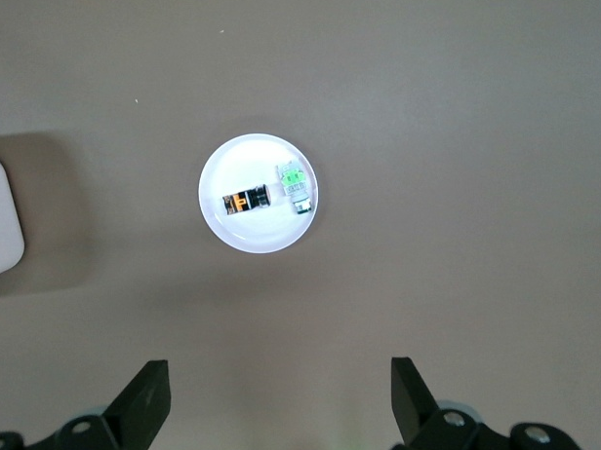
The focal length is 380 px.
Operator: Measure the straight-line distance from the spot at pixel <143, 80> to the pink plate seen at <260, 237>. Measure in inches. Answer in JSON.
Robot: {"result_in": 11.7}
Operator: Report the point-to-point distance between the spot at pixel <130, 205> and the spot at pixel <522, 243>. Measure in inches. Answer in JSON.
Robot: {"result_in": 25.0}
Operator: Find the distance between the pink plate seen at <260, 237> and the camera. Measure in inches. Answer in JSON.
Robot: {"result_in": 23.9}
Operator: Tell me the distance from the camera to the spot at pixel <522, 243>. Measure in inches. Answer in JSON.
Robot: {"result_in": 23.6}
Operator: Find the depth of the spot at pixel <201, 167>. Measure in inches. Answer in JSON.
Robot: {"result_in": 23.4}
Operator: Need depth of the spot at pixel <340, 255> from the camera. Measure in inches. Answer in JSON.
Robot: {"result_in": 24.1}
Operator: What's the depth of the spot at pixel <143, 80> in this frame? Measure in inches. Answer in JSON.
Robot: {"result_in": 22.6}
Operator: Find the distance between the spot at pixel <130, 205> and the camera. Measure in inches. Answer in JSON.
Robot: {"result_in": 23.9}
